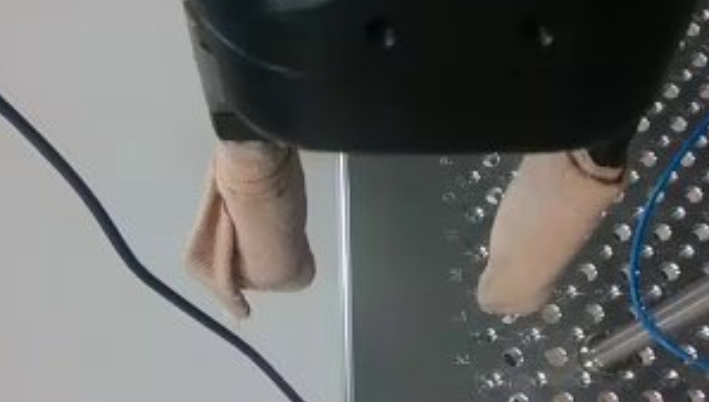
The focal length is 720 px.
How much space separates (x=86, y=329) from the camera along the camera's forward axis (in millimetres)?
326

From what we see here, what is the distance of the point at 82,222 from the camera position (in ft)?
1.129

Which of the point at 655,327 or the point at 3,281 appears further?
the point at 3,281

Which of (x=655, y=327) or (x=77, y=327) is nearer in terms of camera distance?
(x=655, y=327)

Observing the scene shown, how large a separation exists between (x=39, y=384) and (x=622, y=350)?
251 millimetres

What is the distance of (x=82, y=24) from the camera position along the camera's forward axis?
0.389 m

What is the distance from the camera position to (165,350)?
324mm

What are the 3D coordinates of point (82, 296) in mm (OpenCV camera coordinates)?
(-125, 44, 332)

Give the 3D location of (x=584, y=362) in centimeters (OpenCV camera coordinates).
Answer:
(10.3, 7.2, 32.1)

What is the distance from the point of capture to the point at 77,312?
329mm

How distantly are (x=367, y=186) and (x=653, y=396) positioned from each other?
0.160 m

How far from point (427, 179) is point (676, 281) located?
12.8cm

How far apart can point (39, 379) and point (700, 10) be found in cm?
39.4

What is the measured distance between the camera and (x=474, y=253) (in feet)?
1.121

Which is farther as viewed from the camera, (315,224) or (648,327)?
(315,224)

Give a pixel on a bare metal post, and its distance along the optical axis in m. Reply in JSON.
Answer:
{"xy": [707, 293], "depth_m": 0.226}

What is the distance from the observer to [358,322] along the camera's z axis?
325 mm

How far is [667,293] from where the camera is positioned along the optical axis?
1.108 ft
